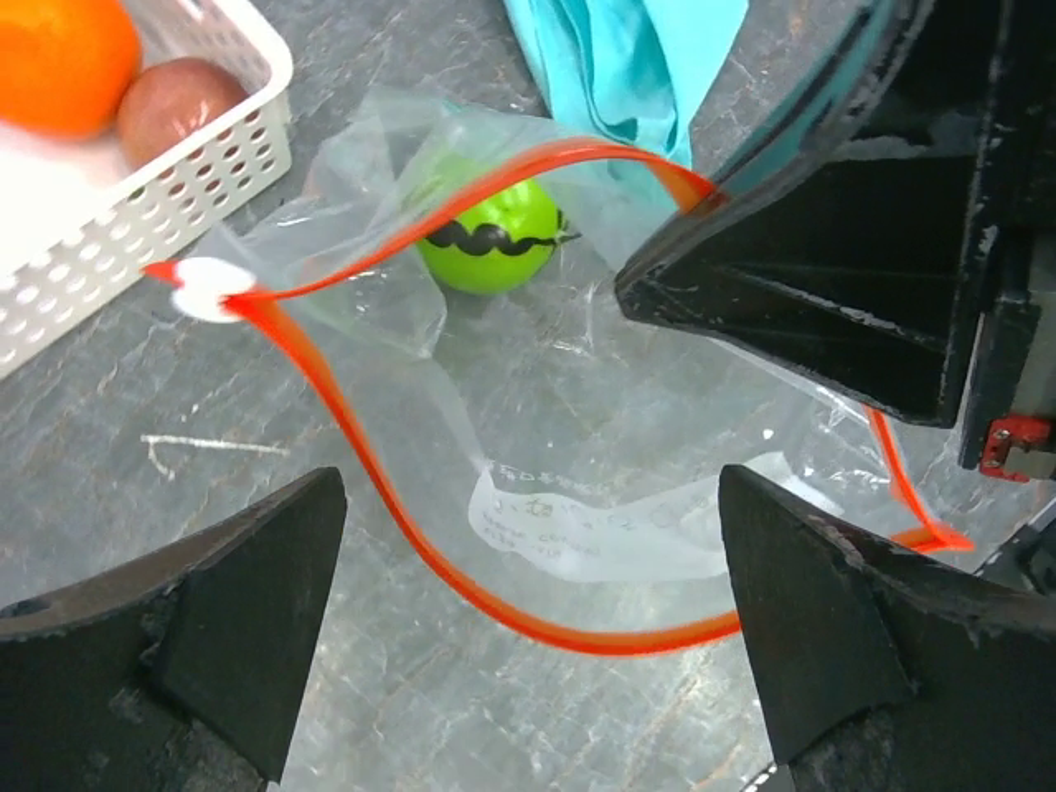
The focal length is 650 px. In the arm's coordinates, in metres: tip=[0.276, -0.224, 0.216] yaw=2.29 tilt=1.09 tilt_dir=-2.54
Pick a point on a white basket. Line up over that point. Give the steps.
White basket: at (75, 254)
Spot straight below the gripper: (453, 503)
Offset right in the picture ~ -0.164 m
Offset up in the picture ~ 0.101 m
Picture right, in the arm's axes = (cos(yaw), sin(yaw)) = (cos(2.29), sin(2.29)) = (-0.659, 0.752)
Picture up, in the arm's axes = (-sin(yaw), cos(yaw)) = (-0.752, -0.659)
Move = offset right * picture right + offset up * picture up = -0.164 * (-0.659, 0.752) + 0.101 * (-0.752, -0.659) = (0.032, -0.190) m
Target = tip + move = (0.276, -0.224) + (0.032, -0.190) = (0.308, -0.414) m
Distance to move = sqrt(0.032**2 + (-0.190)**2) = 0.193 m
Lined up to begin with (within 0.02 m)? 0.193 >= 0.02, so no
